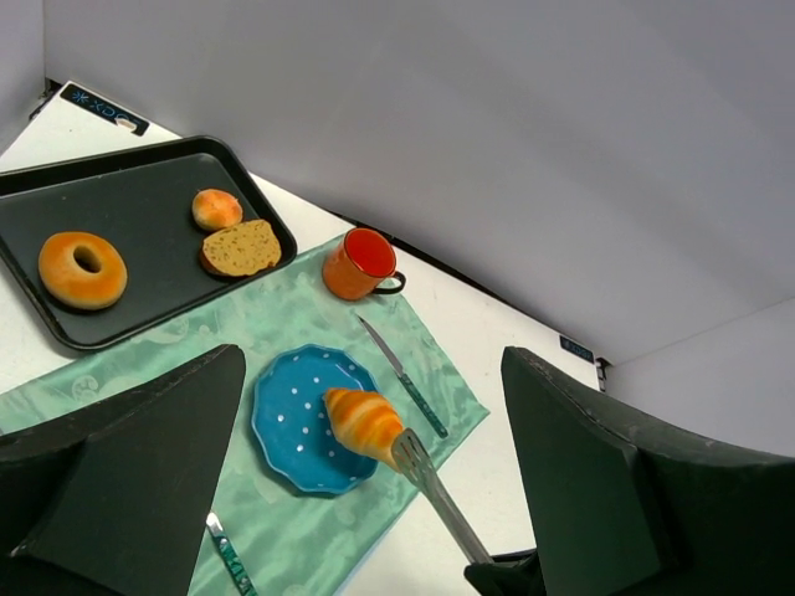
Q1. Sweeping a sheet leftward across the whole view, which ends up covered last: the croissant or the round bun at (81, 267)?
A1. The round bun.

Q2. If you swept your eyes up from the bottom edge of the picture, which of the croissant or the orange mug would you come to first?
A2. The croissant.

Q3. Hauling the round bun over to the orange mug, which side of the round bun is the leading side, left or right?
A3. Right.

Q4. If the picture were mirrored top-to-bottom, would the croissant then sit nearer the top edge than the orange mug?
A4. Yes.

